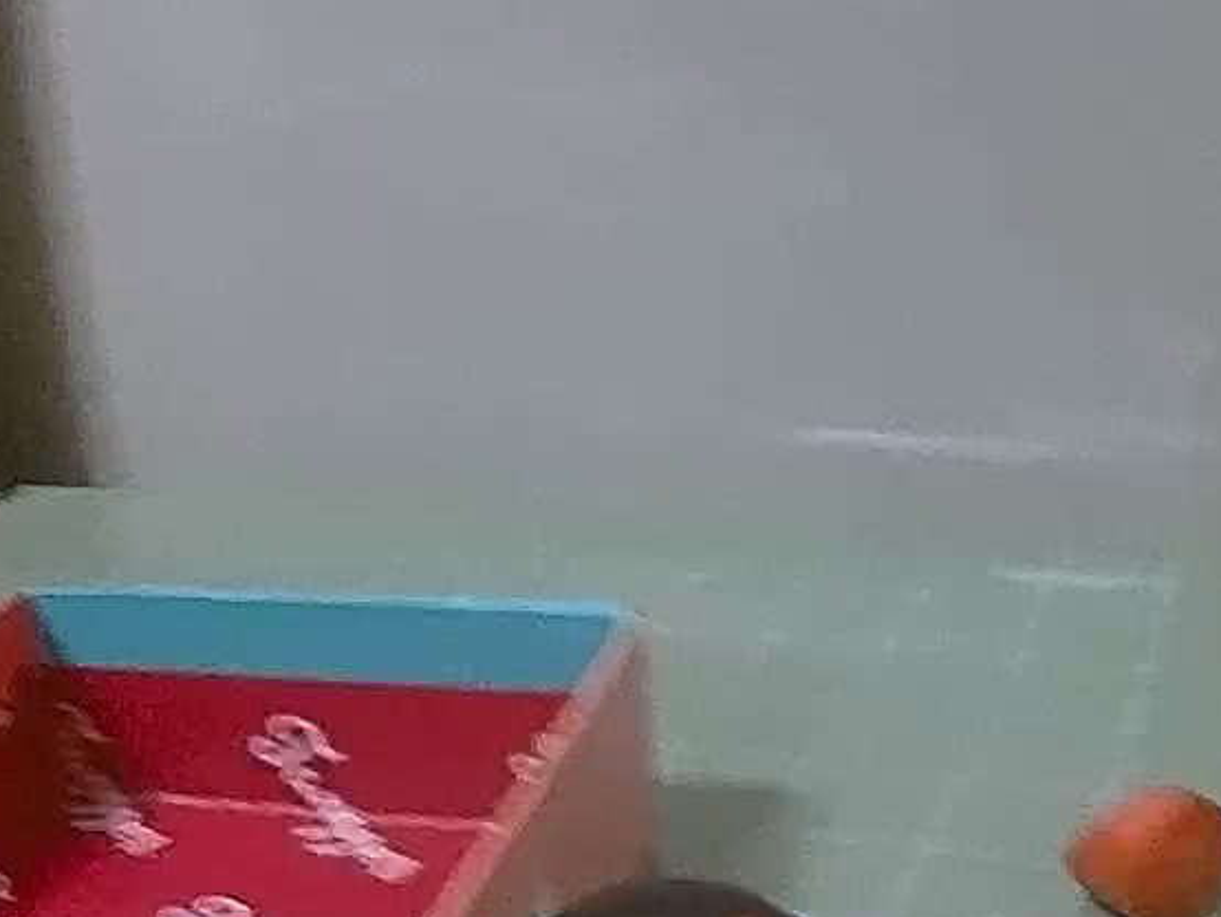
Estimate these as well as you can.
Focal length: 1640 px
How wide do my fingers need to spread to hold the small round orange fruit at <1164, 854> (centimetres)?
3.1 cm
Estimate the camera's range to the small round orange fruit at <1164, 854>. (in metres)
0.320 m
